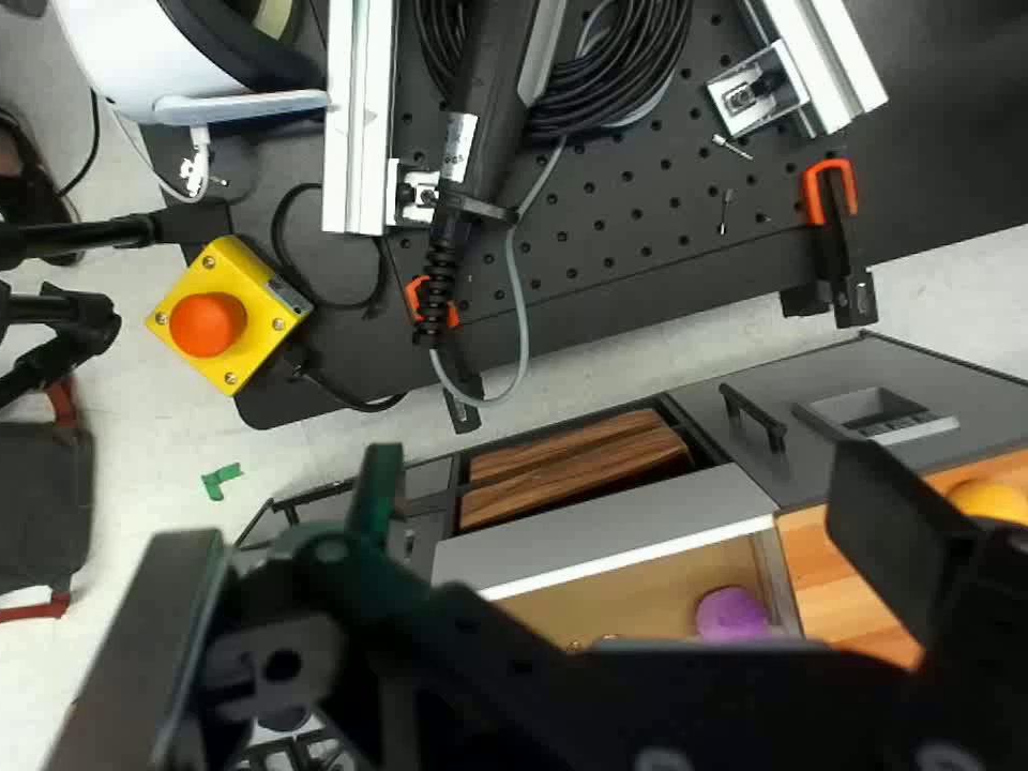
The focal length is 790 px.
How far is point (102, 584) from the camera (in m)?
1.458
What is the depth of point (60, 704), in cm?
152.8
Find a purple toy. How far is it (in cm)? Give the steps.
Pixel: (729, 614)
Edges: (696, 618), (764, 610)
Apparent span = sqrt((764 - 696)^2 + (618 - 610)^2) = 68 px
True span: about 7.1 cm
Depth = focal length * true span / apparent span = 790 * 7.1 / 68 = 82.5 cm
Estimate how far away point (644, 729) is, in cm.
7.3
